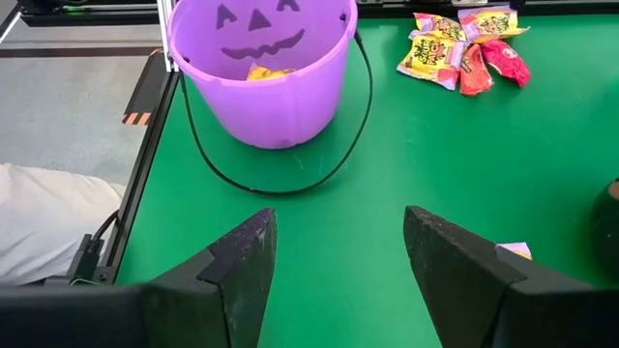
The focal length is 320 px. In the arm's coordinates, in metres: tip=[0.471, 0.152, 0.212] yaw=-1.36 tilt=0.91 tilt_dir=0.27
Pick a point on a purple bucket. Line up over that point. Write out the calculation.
Purple bucket: pixel (280, 34)
Spot straight below the gripper: (337, 311)
Offset right in the image ≈ -0.056 m
Offset up in the image ≈ 0.311 m
Image right, in the arm's axes = (cos(yaw), sin(yaw)) = (cos(-1.36), sin(-1.36)) = (0.209, -0.978)
Image up, in the arm's axes = (-sin(yaw), cos(yaw)) = (0.978, 0.209)
Move = offset right × image right + offset up × image up = -0.056 × (0.209, -0.978) + 0.311 × (0.978, 0.209) = (0.292, 0.120) m
Goal = tip + move = (0.471, 0.152) + (0.292, 0.120) = (0.763, 0.272) m
Distance to move = √(0.292² + 0.120²) = 0.316 m
Lined up before the move (within 0.02 m)? 0.316 ≥ 0.02, so no
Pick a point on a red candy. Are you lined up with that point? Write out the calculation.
Red candy: pixel (501, 57)
Spot straight below the gripper: (337, 311)
Offset right in the image ≈ 0.225 m
Offset up in the image ≈ 0.298 m
Image right, in the arm's axes = (cos(yaw), sin(yaw)) = (cos(-1.36), sin(-1.36)) = (0.209, -0.978)
Image up, in the arm's axes = (-sin(yaw), cos(yaw)) = (0.978, 0.209)
Move = offset right × image right + offset up × image up = 0.225 × (0.209, -0.978) + 0.298 × (0.978, 0.209) = (0.338, -0.158) m
Goal = tip + move = (0.471, 0.152) + (0.338, -0.158) = (0.809, -0.006) m
Distance to move = √(0.338² + (-0.158)²) = 0.373 m
Lined up (within 0.02 m)? 0.373 ≥ 0.02, so no
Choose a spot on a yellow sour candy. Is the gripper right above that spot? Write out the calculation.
Yellow sour candy: pixel (258, 72)
Spot straight below the gripper: (337, 311)
Offset right in the image ≈ -0.090 m
Offset up in the image ≈ 0.283 m
Image right, in the arm's axes = (cos(yaw), sin(yaw)) = (cos(-1.36), sin(-1.36)) = (0.209, -0.978)
Image up, in the arm's axes = (-sin(yaw), cos(yaw)) = (0.978, 0.209)
Move = offset right × image right + offset up × image up = -0.090 × (0.209, -0.978) + 0.283 × (0.978, 0.209) = (0.258, 0.147) m
Goal = tip + move = (0.471, 0.152) + (0.258, 0.147) = (0.729, 0.299) m
Distance to move = √(0.258² + 0.147²) = 0.297 m
Lined up (within 0.02 m)? 0.297 ≥ 0.02, so no
